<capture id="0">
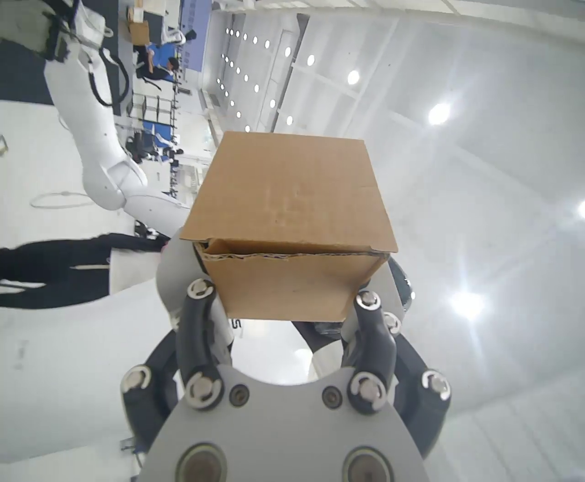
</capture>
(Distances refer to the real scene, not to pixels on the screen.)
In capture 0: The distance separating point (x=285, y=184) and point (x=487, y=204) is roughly 17ft.
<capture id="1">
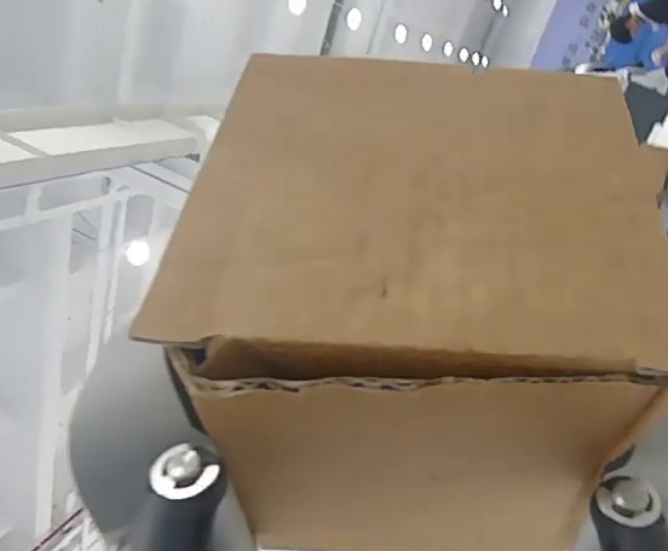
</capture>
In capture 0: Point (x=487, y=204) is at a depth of 12ft.
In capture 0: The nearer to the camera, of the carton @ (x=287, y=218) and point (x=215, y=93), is the carton @ (x=287, y=218).
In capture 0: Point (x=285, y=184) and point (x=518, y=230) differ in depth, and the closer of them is point (x=285, y=184).
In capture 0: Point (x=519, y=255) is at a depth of 11ft.
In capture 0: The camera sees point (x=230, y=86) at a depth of 26ft.
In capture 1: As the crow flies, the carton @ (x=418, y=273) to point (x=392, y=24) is 30ft.
